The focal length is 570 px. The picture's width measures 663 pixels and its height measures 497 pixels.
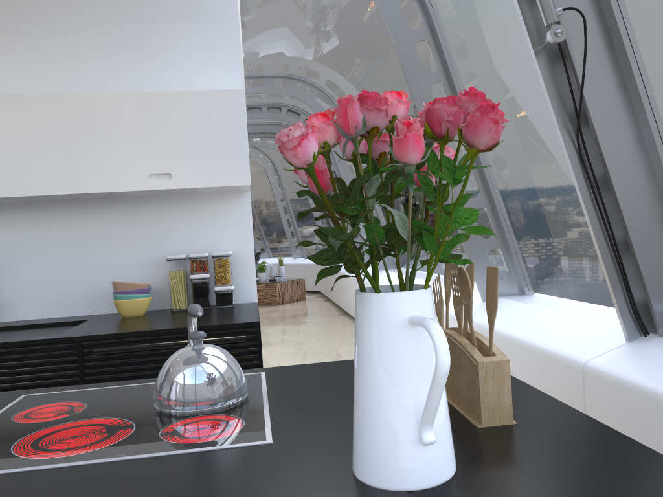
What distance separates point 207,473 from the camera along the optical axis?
0.94 m

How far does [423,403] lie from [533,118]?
8.56 feet

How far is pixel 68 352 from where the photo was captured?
8.23 feet

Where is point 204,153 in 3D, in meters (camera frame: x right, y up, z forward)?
(-0.67, 0.50, 3.03)

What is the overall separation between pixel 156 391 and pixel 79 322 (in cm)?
199

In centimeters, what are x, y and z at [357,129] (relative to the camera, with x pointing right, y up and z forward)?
(4, 17, 80)

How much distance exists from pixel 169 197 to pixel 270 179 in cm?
934

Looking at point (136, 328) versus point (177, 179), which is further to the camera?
point (177, 179)

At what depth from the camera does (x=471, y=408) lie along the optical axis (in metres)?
1.12

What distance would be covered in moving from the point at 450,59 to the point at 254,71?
3.70 meters

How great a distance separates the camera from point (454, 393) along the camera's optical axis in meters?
1.21

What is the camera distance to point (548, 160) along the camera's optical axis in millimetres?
3090

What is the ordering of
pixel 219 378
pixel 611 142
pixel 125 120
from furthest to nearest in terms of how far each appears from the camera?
pixel 125 120 → pixel 611 142 → pixel 219 378

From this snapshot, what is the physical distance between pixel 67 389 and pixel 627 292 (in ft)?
6.94

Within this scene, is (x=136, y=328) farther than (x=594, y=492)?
Yes

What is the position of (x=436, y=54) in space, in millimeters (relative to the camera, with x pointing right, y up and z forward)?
(699, 1301, 3839)

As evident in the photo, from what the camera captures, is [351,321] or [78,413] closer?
[78,413]

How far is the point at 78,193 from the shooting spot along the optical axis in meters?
2.95

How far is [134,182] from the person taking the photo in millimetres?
2987

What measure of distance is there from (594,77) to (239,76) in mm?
1969

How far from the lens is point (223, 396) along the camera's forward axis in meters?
1.29

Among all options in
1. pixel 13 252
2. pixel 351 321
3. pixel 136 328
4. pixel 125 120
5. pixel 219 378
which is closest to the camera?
pixel 219 378

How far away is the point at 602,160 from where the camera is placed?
2.29 meters
